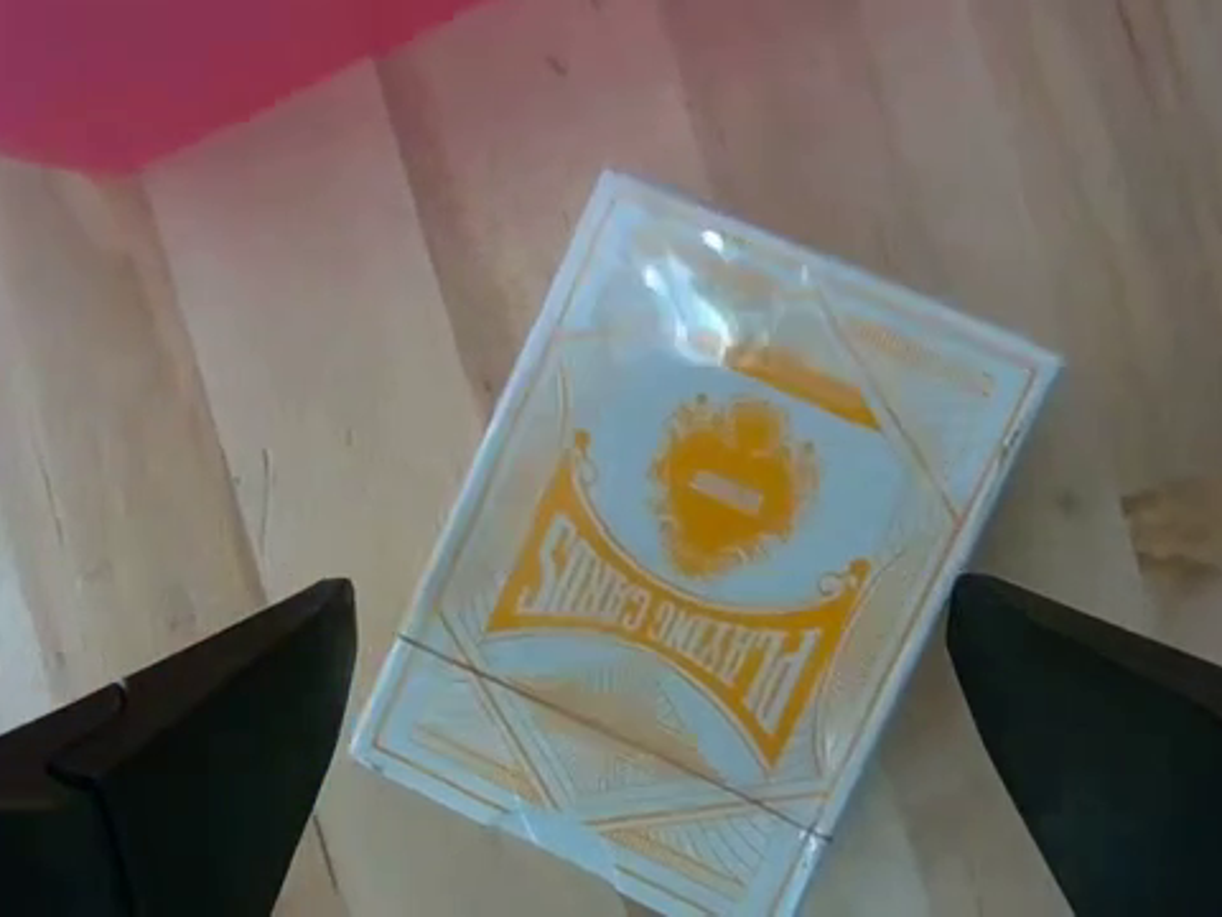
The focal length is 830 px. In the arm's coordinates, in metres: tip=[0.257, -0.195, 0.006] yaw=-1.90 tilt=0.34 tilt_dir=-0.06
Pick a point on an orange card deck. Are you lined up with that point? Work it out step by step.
Orange card deck: at (709, 510)
Where the gripper would land: (659, 599)
Error right in the picture: about 0.007 m
Error up in the picture: about 0.013 m
Picture right, in the arm's axes = (cos(yaw), sin(yaw)) = (cos(-1.90), sin(-1.90)) = (-0.323, -0.946)
Picture up, in the arm's axes = (-sin(yaw), cos(yaw)) = (0.946, -0.323)
Move = error right * picture right + error up * picture up = 0.007 * (-0.323, -0.946) + 0.013 * (0.946, -0.323) = (0.010, -0.011) m
Target = tip + move = (0.257, -0.195) + (0.010, -0.011) = (0.267, -0.206) m
Length of the move = sqrt(0.010^2 + (-0.011)^2) = 0.015 m
Lined up (within 0.02 m)? 0.015 < 0.02, so yes
